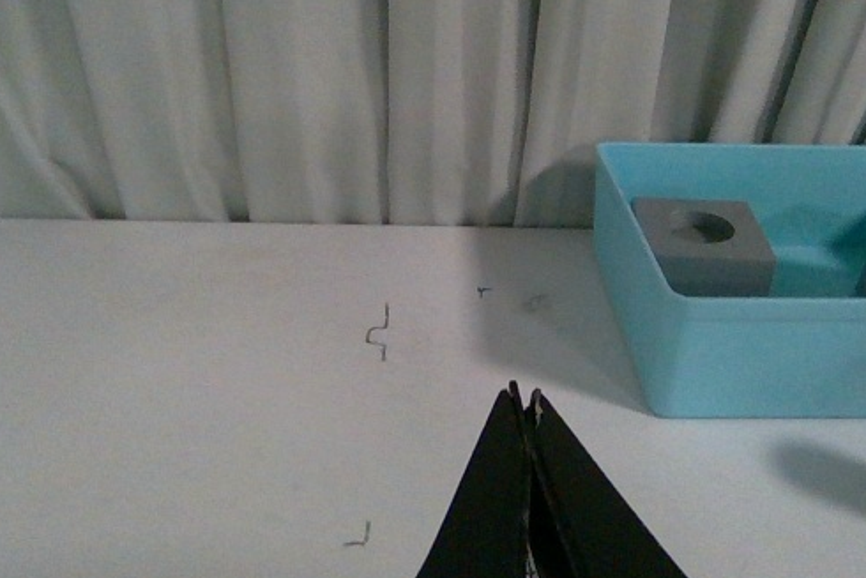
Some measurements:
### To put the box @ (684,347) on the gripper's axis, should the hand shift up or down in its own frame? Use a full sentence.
In the tool frame, pointing straight at the box @ (684,347) requires the gripper to move down.

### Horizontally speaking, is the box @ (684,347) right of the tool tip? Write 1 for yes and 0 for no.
1

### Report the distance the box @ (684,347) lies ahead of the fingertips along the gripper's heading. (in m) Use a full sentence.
To be level with the box @ (684,347), the gripper must still advance 0.255 metres.

